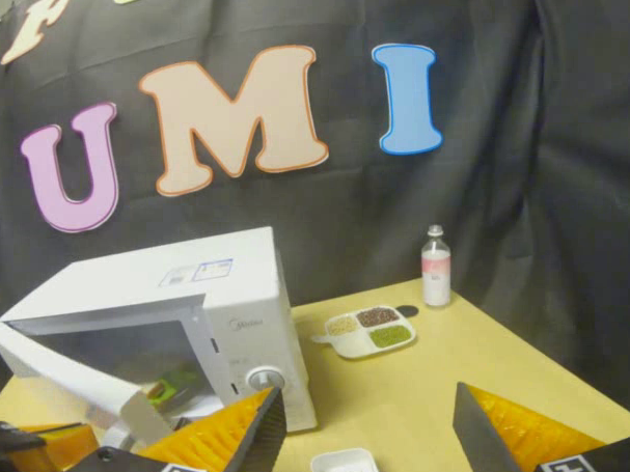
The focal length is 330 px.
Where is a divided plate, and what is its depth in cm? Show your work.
Pixel: (367, 331)
Opposite edges: (320, 343), (408, 322)
Span in pixels = sqrt((408 - 320)^2 + (343 - 322)^2) = 90 px
Actual span: about 17.0 cm
Depth = focal length * actual span / span in pixels = 330 * 17.0 / 90 = 62.3 cm
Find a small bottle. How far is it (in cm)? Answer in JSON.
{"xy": [436, 267], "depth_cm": 64.3}
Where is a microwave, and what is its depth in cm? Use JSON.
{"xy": [217, 288], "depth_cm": 31.9}
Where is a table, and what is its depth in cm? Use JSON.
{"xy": [423, 392], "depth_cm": 44.7}
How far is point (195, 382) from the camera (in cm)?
42.4
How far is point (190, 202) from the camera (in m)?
0.598
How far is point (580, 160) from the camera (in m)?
0.662
